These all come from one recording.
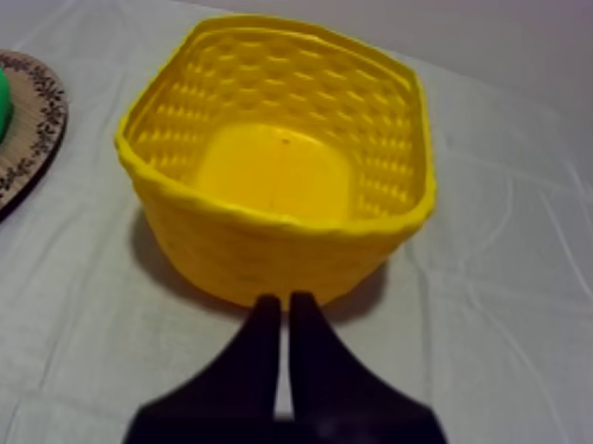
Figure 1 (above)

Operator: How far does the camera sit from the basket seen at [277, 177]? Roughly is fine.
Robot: Roughly 382 millimetres.
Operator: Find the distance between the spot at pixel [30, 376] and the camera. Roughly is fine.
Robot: Roughly 232 millimetres.
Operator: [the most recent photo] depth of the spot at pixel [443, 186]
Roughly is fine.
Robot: Roughly 431 millimetres.
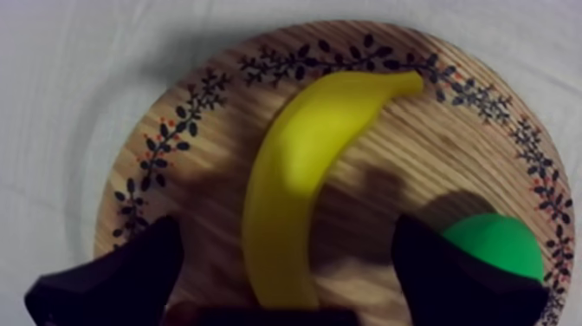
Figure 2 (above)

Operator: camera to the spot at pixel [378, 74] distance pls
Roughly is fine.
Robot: Roughly 152 millimetres.
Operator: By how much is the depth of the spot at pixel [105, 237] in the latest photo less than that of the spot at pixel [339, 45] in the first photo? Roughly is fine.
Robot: 189 millimetres.
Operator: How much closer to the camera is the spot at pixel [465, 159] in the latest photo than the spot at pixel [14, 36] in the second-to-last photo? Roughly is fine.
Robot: 298 millimetres.
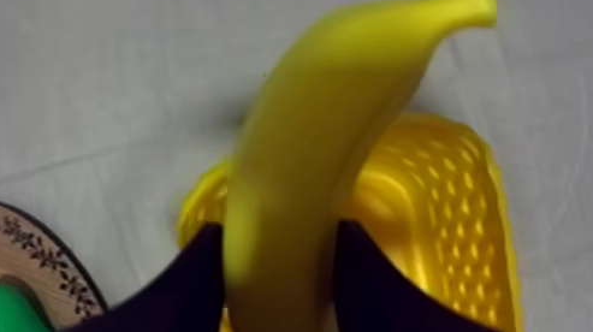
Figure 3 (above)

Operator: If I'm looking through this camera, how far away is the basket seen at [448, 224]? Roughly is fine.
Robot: Roughly 312 millimetres.
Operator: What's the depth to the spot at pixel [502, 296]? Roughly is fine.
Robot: Roughly 250 millimetres.
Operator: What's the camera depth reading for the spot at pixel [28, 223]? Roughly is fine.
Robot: Roughly 346 millimetres.
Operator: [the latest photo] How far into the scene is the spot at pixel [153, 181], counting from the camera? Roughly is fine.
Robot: Roughly 360 millimetres.
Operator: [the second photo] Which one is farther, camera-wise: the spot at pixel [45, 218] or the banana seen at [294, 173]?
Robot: The spot at pixel [45, 218].
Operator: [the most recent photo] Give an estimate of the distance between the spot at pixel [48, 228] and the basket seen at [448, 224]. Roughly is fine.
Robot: Roughly 318 millimetres.
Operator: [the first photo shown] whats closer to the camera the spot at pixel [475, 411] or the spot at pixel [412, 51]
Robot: The spot at pixel [475, 411].
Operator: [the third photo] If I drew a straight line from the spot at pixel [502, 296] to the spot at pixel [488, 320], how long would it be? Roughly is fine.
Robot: Roughly 31 millimetres.
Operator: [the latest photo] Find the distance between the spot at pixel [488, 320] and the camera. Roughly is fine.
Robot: Roughly 272 millimetres.
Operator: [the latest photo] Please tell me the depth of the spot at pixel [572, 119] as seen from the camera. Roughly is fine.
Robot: Roughly 354 millimetres.
